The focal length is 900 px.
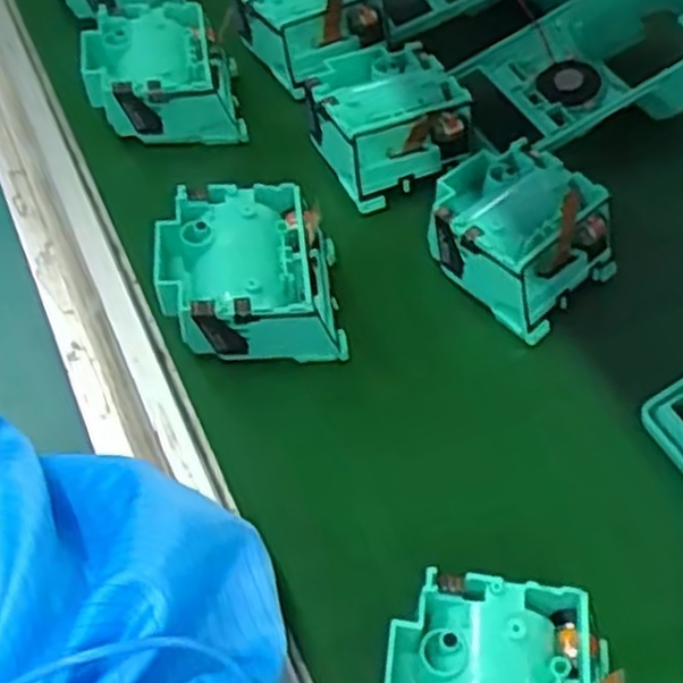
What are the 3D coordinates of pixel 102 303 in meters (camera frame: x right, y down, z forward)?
(-0.107, -0.017, 0.409)

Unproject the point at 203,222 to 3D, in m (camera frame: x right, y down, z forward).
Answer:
(-0.061, -0.053, 0.403)

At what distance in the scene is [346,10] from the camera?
531 mm

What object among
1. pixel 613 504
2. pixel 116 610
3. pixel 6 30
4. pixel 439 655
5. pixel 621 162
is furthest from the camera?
pixel 6 30

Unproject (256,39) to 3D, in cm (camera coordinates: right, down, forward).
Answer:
(-5.0, -17.9, 53.2)

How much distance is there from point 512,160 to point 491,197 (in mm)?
25

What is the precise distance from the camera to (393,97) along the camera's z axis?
473mm

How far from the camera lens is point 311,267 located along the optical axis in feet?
1.379

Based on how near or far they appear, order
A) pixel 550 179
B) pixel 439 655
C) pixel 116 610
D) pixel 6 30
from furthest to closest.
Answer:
1. pixel 6 30
2. pixel 550 179
3. pixel 439 655
4. pixel 116 610

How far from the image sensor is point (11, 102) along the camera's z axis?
512 mm

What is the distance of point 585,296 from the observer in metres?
0.433

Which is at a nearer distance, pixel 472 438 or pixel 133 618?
pixel 133 618

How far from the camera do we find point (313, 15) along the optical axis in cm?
51.6

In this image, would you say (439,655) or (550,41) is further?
(550,41)

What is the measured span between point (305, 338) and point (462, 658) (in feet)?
0.497

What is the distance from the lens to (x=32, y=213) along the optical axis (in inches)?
17.80

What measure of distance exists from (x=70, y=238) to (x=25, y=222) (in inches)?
1.31

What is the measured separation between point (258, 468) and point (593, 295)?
0.605 feet

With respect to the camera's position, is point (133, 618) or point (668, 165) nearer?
point (133, 618)

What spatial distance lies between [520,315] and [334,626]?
6.32 inches

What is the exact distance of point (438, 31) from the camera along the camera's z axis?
56.4cm

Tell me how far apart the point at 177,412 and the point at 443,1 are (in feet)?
1.119

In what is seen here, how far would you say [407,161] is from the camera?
0.468m
